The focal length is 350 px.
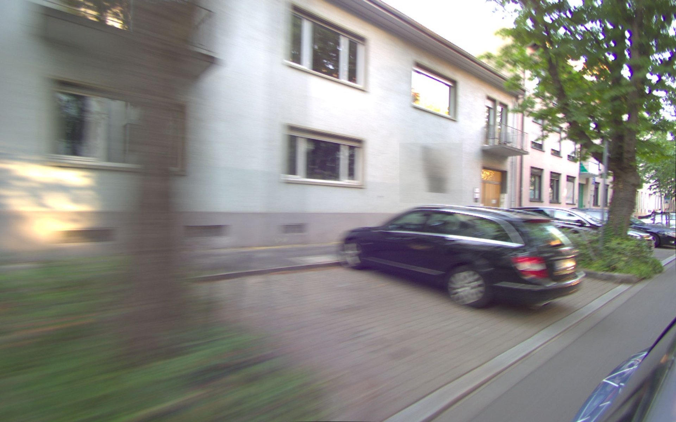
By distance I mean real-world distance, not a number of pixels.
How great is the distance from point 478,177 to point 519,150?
3.04m

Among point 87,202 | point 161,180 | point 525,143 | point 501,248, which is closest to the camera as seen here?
point 161,180

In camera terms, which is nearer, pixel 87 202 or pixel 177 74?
pixel 177 74

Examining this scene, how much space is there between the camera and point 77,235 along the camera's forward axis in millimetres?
6594

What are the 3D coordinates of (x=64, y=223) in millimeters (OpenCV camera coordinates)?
(-4938, 289, 6431)

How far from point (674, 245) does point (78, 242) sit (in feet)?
69.1

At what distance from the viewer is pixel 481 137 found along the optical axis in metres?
16.4

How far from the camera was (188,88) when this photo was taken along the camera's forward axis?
2.07 metres

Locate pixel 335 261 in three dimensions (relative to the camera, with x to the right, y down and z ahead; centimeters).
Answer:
(3, 113, 758)

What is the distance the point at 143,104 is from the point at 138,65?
21 centimetres

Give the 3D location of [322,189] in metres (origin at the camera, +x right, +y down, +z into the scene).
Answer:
(-0.33, -0.49, 10.33)

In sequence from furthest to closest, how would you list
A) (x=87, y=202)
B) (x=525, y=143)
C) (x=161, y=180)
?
(x=525, y=143)
(x=87, y=202)
(x=161, y=180)

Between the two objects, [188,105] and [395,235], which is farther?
[395,235]

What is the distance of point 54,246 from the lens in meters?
6.32

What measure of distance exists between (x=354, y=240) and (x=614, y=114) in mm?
6943

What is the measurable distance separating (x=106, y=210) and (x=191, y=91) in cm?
598

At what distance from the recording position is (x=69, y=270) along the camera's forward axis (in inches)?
218

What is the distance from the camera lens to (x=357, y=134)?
11.2m

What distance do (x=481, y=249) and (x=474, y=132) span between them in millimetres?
12423

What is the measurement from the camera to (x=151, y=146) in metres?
1.92

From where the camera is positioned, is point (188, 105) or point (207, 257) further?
point (207, 257)

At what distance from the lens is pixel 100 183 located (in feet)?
22.4

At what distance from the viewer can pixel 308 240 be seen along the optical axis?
32.9 ft
